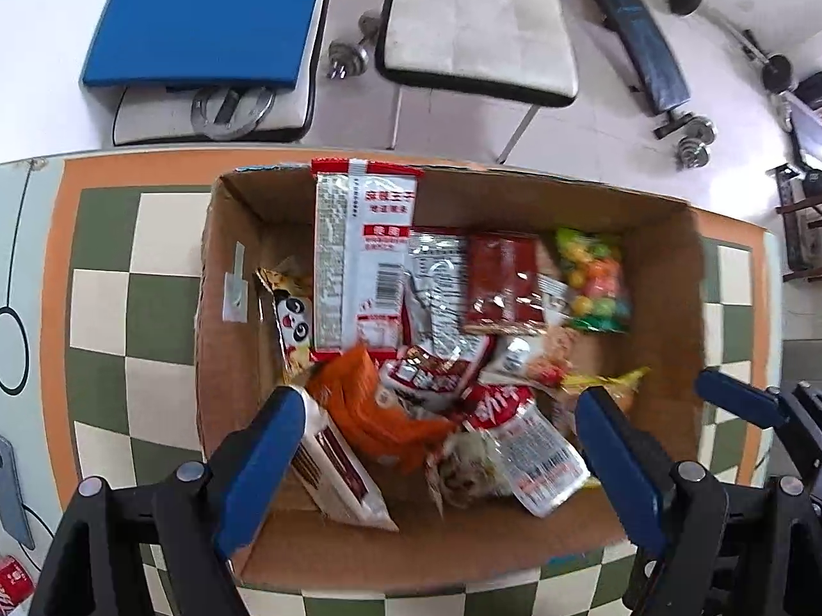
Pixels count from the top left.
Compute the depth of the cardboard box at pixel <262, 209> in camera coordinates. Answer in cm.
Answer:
Maybe 25.1 cm.
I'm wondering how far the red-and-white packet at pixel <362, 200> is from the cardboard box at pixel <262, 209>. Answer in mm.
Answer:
It's about 91 mm.
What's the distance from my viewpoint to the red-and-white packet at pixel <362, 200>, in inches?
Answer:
8.2 in, roughly.
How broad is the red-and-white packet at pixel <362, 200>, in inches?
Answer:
About 2.1 in, judging by the image.
